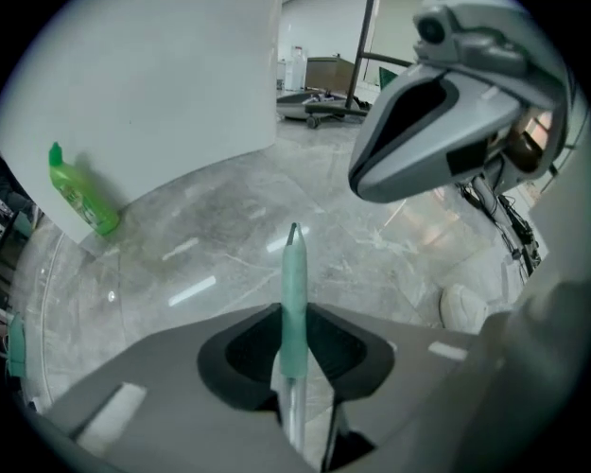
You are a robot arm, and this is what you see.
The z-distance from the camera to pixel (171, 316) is 13.8 cm.
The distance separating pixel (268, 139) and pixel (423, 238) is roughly 48.5 cm.
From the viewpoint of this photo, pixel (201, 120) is 24.2 cm away.
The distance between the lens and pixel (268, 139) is 38.5 cm.
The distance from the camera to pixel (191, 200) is 25.1 cm.
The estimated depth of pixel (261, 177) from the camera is 29.9 cm.
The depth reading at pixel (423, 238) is 24.2 cm.
